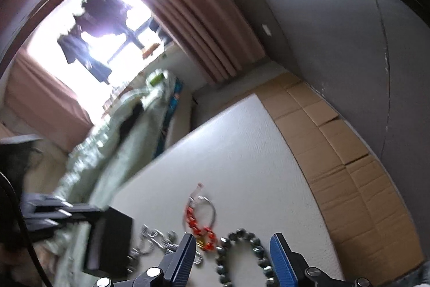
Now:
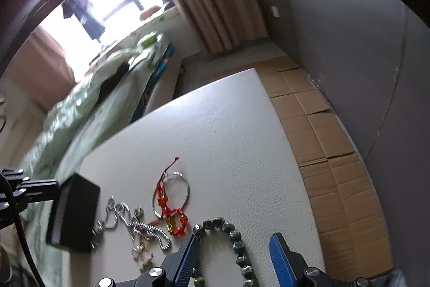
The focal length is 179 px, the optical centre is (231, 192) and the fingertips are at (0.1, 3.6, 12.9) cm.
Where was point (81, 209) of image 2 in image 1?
[117, 238]
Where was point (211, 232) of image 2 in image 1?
[236, 243]
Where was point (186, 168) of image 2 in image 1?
[210, 192]
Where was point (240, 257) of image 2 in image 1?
[261, 259]
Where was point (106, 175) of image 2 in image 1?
[137, 207]
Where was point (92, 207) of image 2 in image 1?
[127, 236]
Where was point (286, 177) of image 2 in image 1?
[295, 186]
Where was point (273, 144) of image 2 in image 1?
[282, 160]
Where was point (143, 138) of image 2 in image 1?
[168, 171]
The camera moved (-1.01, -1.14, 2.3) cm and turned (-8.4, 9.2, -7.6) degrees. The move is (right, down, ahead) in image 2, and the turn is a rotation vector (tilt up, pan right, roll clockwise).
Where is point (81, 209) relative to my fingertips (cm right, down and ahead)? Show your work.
Same point in image 1: (117, 238)
Lens distortion: too large to triangulate
Depth ≈ 19.8 cm
Right of the camera ≈ -22.6 cm
Down from the camera ≈ 2.5 cm
Offset = (right, down, depth) − fingertips = (-22.6, 2.5, 19.8) − (0.1, 3.6, 12.9) = (-22.7, -1.1, 6.9) cm
Would closing now pinch that exact spot? no
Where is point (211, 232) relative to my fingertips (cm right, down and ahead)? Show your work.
Same point in image 1: (236, 243)
Lens distortion: small
With the camera's turn undone = (236, 243) rotated by (8.4, -9.2, 7.6) degrees = (202, 214)
Shift in y = 214 − 232 = -18 px
Pixels from centre = 214 − 192 = 22 px
Depth = (focal length × move down − pixels from centre × move ahead) / shift = (179 × (-1.14) − 22 × 2.3) / (-18) = (-204.06 − 50.6) / (-18) = -254.66 / (-18) = 14.1 cm
Right of the camera = (x − centre x) × depth / focal length = (211 − 231) × 14.1 / 179 = -1.6 cm
Down from the camera = (y − centre y) × depth / focal length = (232 − 192) × 14.1 / 179 = 3.2 cm
Offset = (right, down, depth) − fingertips = (-1.6, 3.2, 14.1) − (0.1, 3.6, 12.9) = (-1.7, -0.4, 1.2) cm
Would closing now pinch that exact spot? maybe
